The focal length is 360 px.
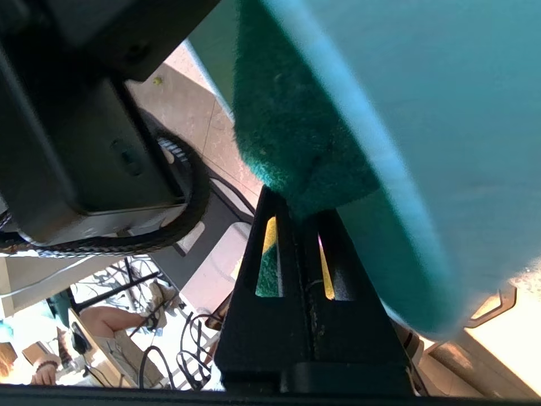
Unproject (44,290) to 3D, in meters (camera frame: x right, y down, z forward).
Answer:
(-0.922, 0.355, 1.437)

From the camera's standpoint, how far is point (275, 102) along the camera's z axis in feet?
0.330

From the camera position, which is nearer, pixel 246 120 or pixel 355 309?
pixel 355 309

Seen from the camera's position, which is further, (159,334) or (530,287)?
(159,334)

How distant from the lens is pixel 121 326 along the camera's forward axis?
83.16 inches

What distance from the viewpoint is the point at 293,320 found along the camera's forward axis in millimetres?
78

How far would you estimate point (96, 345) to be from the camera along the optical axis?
1.589m

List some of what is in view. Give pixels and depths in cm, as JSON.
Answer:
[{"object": "small rectangular sponge", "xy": [291, 140], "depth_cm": 10.2}]

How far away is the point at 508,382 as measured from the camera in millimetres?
1092

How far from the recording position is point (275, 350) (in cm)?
7.2

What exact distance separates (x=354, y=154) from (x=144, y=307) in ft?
8.019

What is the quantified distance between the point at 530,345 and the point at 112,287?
2.087 meters

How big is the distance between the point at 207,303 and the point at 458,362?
3.473 ft

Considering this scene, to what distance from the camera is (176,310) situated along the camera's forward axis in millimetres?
2373

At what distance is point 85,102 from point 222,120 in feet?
5.209

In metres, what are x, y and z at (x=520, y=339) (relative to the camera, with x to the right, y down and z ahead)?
(0.692, 0.378, 1.019)

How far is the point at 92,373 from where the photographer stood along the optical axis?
67.87 inches

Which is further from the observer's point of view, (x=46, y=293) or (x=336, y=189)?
(x=46, y=293)
